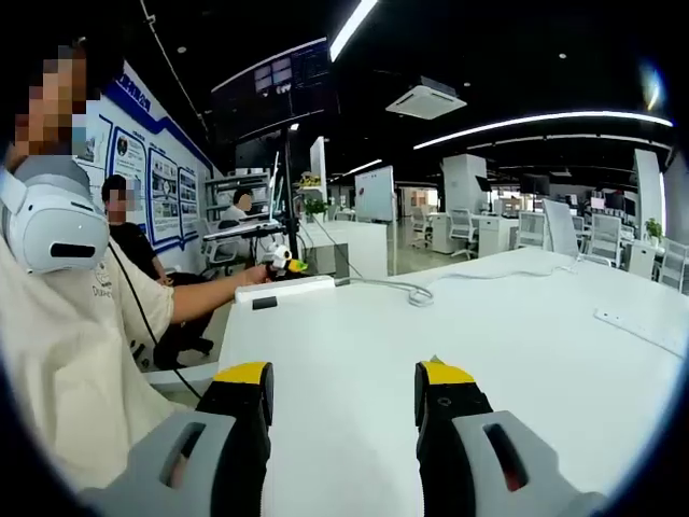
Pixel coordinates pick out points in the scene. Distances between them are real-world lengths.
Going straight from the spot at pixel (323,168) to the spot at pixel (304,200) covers 1.9 ft.
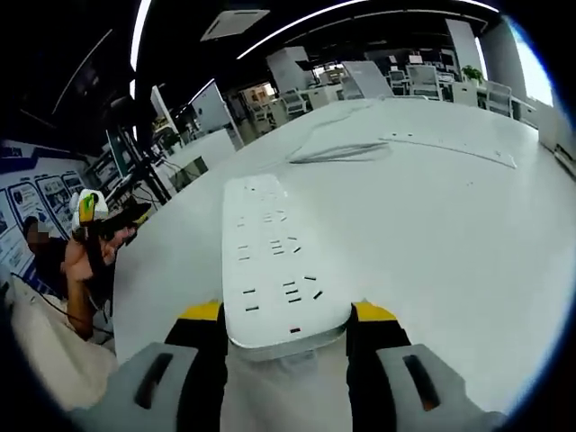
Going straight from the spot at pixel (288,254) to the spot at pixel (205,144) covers 6.4 ft.
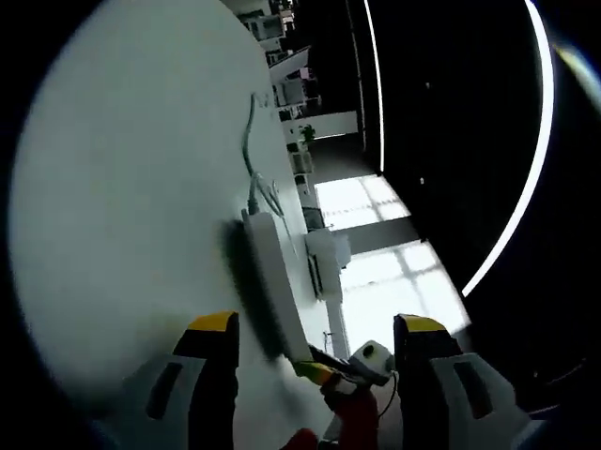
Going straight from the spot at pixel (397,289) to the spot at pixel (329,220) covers 6.1 ft.
